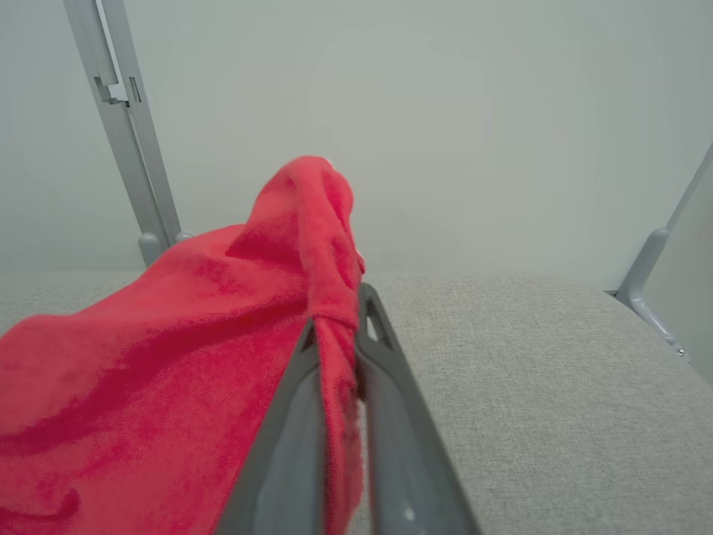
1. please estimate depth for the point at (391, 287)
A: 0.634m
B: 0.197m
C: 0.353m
C
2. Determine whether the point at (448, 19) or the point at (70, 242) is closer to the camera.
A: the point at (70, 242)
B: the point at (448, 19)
B
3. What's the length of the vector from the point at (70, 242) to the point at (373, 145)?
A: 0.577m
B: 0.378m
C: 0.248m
A
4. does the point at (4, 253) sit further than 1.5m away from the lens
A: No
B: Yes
A
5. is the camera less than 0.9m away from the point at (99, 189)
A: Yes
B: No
A
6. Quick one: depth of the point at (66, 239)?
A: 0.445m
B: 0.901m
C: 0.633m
C
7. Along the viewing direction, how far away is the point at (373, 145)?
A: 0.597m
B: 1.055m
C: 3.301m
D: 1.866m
A
